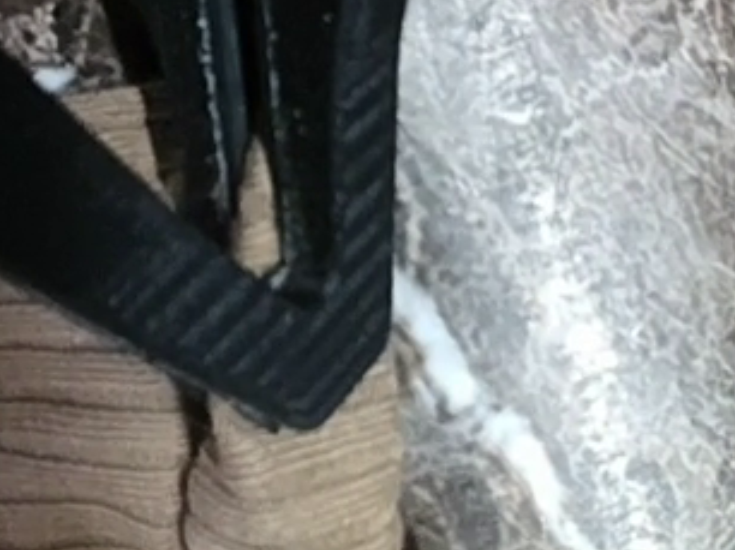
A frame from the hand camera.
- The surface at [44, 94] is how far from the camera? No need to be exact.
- 4 cm.
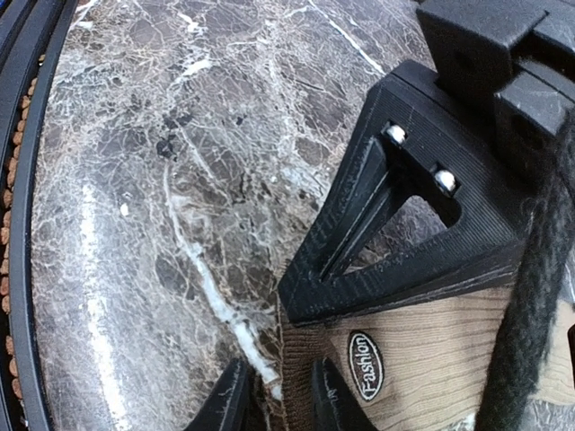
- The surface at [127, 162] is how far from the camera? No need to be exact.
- 12 cm.
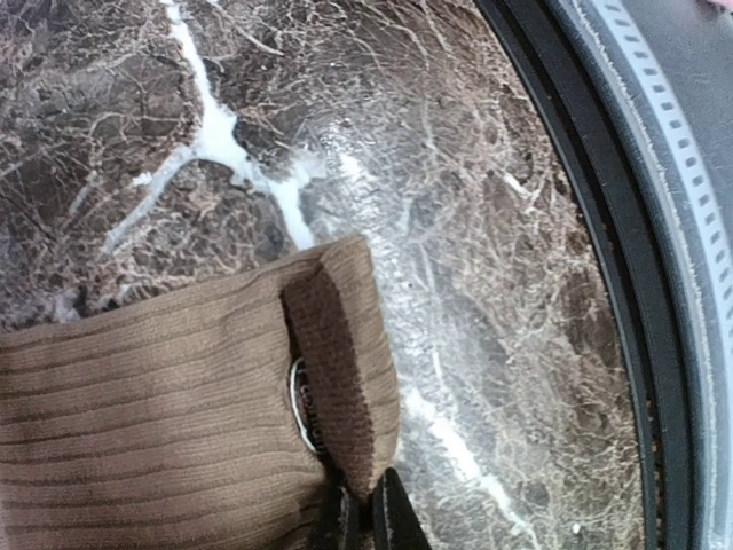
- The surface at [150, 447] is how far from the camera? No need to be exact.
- 8 cm.
